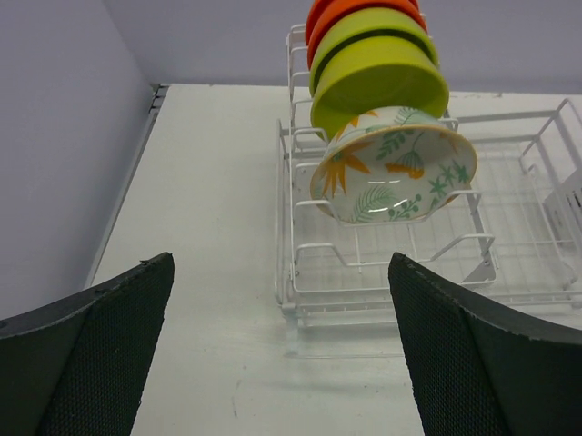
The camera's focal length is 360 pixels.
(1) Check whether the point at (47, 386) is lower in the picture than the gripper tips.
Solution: yes
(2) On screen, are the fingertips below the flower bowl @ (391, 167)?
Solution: yes
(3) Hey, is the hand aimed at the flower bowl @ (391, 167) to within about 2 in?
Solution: no
